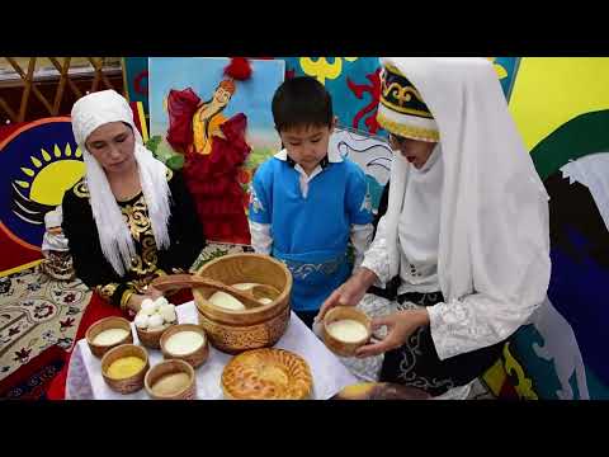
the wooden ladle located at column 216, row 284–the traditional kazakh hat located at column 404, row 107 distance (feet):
2.0
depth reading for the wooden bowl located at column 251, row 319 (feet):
4.7
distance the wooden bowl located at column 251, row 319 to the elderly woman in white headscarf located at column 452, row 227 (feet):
1.8
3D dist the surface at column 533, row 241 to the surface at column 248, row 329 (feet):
2.3
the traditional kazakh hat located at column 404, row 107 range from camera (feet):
5.0
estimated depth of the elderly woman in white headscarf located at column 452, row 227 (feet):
5.2
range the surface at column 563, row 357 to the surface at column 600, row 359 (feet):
0.5
